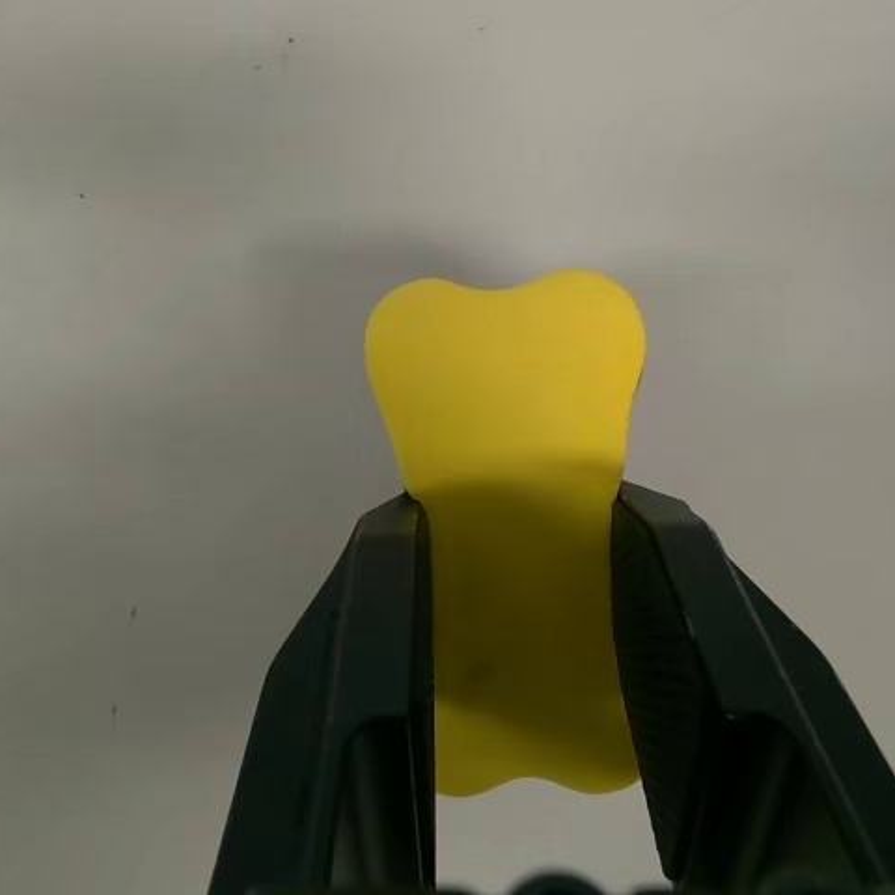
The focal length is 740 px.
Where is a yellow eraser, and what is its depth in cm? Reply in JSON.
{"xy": [504, 386], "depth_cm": 9.0}
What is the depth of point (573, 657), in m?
0.091
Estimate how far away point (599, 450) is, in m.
0.090
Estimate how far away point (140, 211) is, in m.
0.139
